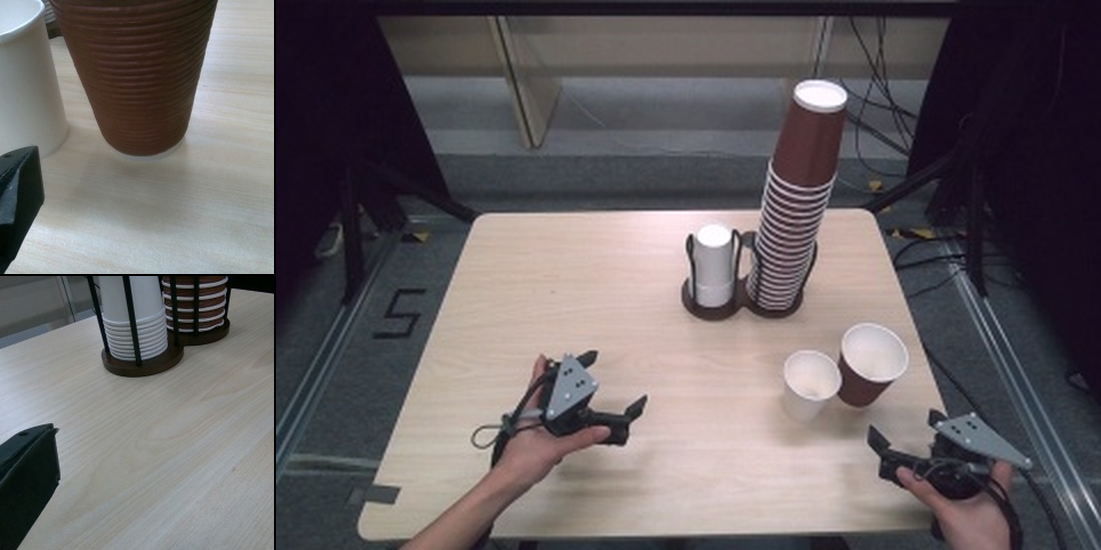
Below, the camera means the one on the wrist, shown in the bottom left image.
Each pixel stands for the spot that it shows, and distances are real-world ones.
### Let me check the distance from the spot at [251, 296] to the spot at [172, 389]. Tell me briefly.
~0.354 m

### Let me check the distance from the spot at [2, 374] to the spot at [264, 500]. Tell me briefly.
~0.337 m

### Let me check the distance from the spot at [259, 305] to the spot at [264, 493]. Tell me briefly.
~0.392 m

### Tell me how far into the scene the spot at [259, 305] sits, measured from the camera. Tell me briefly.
0.427 m from the camera.

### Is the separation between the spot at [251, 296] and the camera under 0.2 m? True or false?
False.

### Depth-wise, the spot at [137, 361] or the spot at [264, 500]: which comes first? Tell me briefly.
Closer: the spot at [264, 500]

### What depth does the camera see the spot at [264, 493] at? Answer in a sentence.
It's roughly 0.156 m from the lens.

